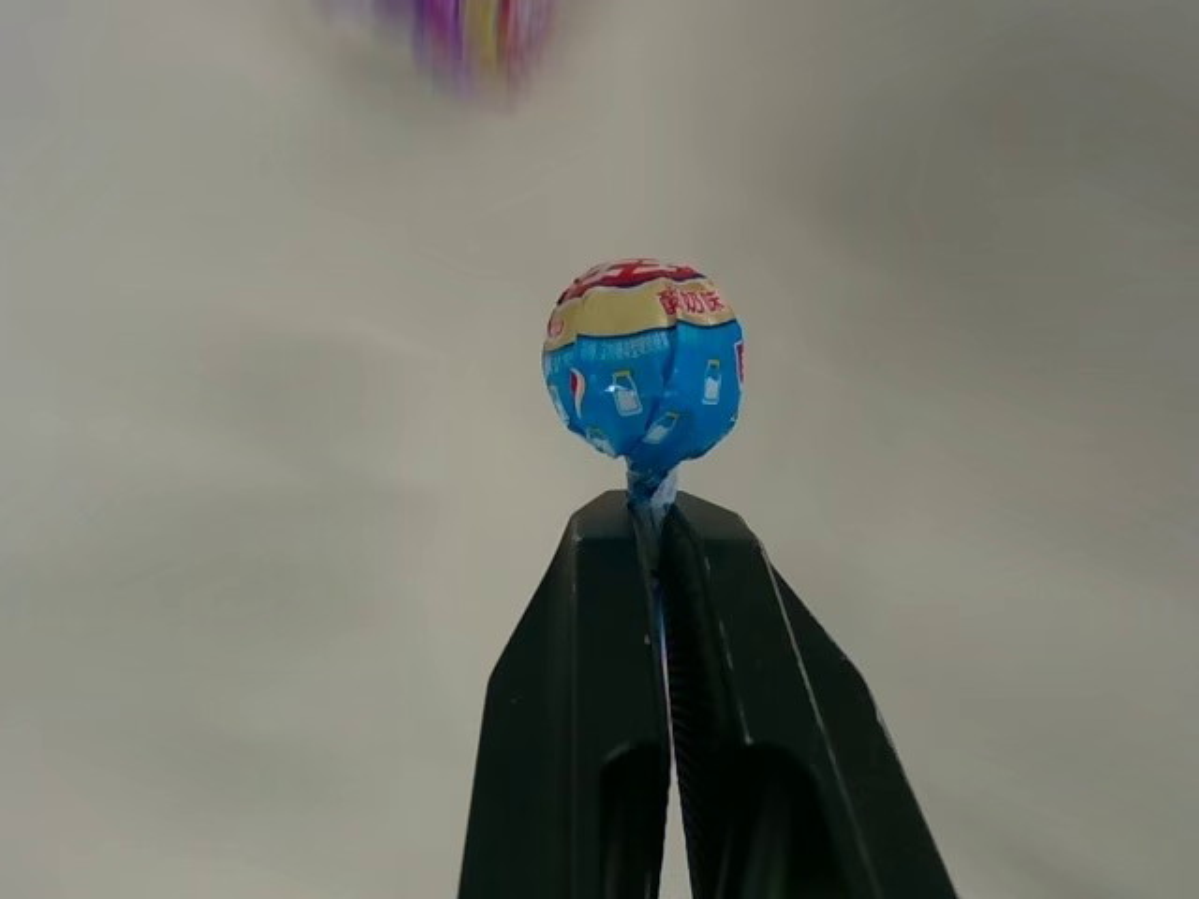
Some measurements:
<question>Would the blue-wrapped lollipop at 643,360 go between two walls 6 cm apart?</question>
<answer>yes</answer>
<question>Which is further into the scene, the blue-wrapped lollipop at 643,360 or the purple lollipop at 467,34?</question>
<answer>the purple lollipop</answer>
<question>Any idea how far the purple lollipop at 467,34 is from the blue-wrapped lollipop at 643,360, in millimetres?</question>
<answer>115 mm</answer>
